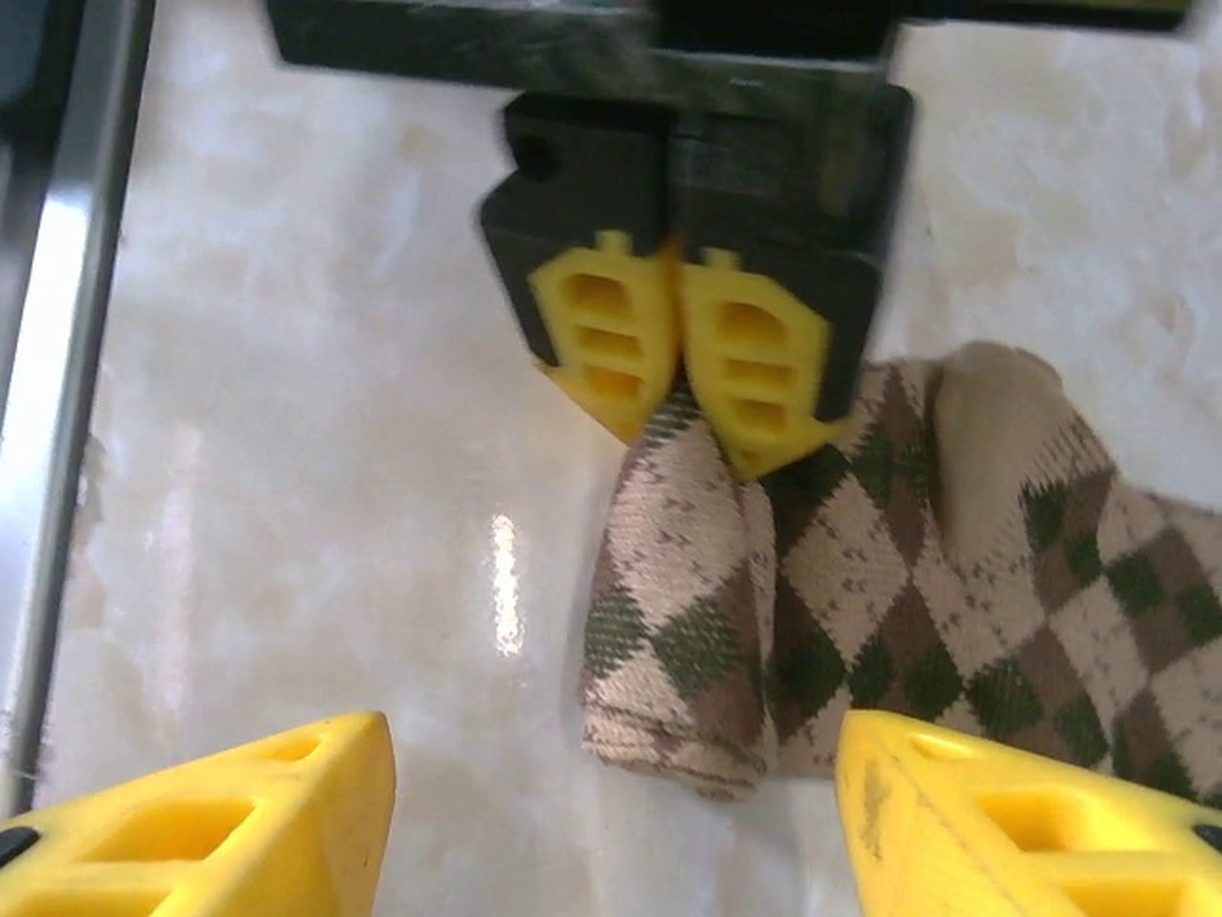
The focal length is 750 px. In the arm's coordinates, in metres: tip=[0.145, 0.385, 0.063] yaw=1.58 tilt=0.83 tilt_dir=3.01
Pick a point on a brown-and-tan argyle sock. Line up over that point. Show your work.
Brown-and-tan argyle sock: at (957, 568)
Going straight down, the gripper lands at: (590, 751)
Offset right in the image ≈ 0.076 m
Offset up in the image ≈ 0.034 m
Image right, in the arm's axes = (cos(yaw), sin(yaw)) = (cos(1.58), sin(1.58)) = (-0.009, 1.000)
Image up, in the arm's axes = (-sin(yaw), cos(yaw)) = (-1.000, -0.009)
Move = offset right × image right + offset up × image up = 0.076 × (-0.009, 1.000) + 0.034 × (-1.000, -0.009) = (-0.035, 0.076) m
Goal = tip + move = (0.145, 0.385) + (-0.035, 0.076) = (0.110, 0.461) m
Distance to move = √((-0.035)² + 0.076²) = 0.084 m
Lined up before moving (within 0.02 m)? 0.084 ≥ 0.02, so no
